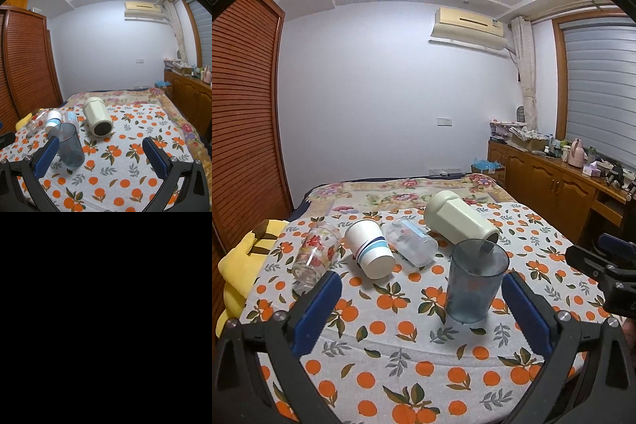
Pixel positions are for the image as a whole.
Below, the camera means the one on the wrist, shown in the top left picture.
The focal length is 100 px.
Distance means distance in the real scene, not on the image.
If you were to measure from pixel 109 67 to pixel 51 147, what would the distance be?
7.301ft

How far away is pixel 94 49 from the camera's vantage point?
1.952m

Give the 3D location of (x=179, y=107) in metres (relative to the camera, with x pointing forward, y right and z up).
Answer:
(1.458, 1.335, -0.017)

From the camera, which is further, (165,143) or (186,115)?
(186,115)

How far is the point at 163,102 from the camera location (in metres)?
1.011

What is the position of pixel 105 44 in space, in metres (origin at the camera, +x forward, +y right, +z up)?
(1.879, 0.003, 1.345)

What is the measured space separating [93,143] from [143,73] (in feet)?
7.212

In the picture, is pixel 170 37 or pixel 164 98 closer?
pixel 164 98

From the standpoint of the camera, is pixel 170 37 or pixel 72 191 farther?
pixel 170 37

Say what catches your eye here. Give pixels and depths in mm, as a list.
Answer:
- orange-print cloth (136, 143): 267 mm
- cream faceted cup (98, 117): 287 mm

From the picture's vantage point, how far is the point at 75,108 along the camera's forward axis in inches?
20.10

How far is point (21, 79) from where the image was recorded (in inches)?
27.81

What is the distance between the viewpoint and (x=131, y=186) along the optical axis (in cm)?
15.5

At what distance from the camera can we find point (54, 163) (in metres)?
0.216

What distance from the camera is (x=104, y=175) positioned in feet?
0.617

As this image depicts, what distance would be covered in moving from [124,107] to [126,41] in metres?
1.978

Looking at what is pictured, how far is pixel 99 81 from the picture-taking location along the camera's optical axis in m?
2.278

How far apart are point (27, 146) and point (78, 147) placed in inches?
9.59
